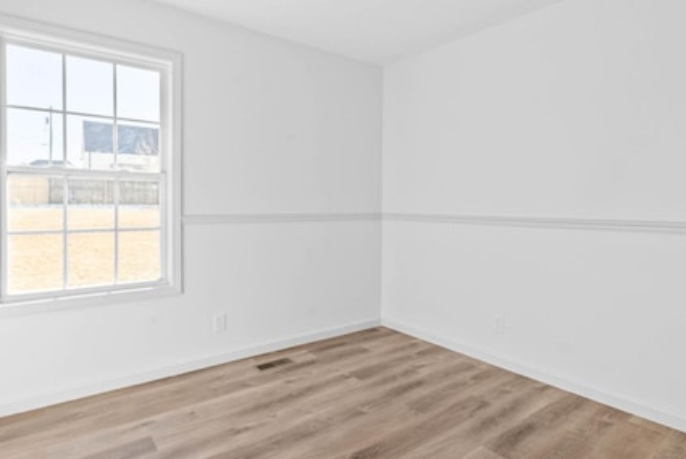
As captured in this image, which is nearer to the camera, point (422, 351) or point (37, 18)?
point (37, 18)

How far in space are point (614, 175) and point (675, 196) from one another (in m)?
0.35

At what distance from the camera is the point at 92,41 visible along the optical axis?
9.04 feet

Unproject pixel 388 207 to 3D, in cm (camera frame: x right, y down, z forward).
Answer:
(45, -22, 427)

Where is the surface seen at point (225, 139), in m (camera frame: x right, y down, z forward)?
(-0.86, -0.67, 3.31)

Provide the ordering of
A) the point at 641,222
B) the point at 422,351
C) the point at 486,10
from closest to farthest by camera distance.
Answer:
the point at 641,222, the point at 486,10, the point at 422,351

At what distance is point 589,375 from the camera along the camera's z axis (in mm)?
2744

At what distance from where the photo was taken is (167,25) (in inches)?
118

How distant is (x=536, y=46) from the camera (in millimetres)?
2919

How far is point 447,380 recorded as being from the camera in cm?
302

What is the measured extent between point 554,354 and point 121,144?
3193 mm

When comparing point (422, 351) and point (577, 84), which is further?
point (422, 351)

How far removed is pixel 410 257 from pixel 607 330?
175cm

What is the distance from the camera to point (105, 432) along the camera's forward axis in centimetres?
244

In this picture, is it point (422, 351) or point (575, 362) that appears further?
point (422, 351)

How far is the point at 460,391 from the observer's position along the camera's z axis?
2.84m

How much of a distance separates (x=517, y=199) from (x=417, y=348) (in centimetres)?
146

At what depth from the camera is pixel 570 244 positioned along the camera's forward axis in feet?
9.22

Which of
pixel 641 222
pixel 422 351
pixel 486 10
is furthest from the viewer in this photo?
pixel 422 351

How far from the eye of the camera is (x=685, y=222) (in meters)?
2.27

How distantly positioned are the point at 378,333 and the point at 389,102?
2.17 m

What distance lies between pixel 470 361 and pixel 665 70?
2308mm

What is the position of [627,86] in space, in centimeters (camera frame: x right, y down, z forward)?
(169, -85, 247)
